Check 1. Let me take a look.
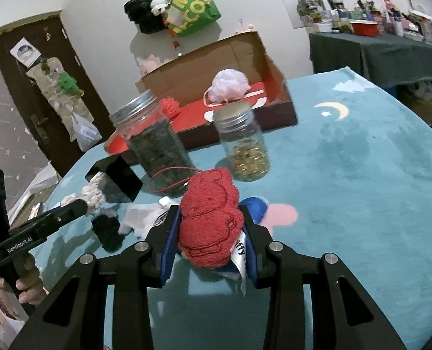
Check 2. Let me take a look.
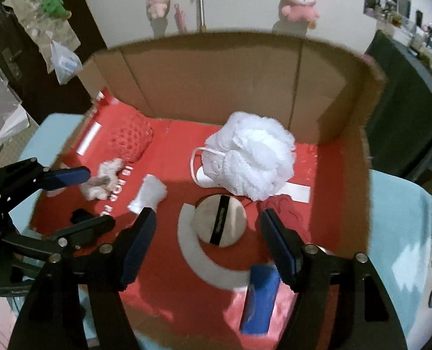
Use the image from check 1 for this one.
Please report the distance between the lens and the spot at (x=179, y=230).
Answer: 4.2 inches
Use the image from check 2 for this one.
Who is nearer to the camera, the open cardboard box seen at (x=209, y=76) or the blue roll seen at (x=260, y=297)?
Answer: the blue roll
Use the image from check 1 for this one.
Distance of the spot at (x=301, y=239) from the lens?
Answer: 5.2 inches
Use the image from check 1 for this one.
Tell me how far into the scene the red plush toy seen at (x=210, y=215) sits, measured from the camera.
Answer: 4.0 inches
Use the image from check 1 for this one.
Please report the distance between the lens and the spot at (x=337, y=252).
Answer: 4.3 inches
